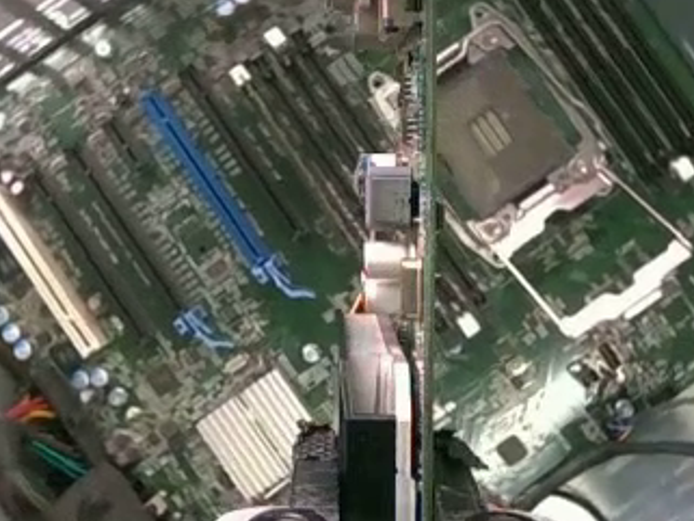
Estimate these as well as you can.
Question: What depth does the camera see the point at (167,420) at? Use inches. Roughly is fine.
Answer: 15 in.

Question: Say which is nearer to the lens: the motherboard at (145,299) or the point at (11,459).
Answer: The point at (11,459).

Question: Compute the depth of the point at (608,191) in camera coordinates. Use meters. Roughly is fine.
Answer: 0.37 m.

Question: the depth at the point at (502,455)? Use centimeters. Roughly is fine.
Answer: 38 cm.

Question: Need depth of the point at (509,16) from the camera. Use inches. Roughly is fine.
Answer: 15 in.

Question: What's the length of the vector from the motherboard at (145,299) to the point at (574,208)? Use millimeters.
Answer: 193 mm.

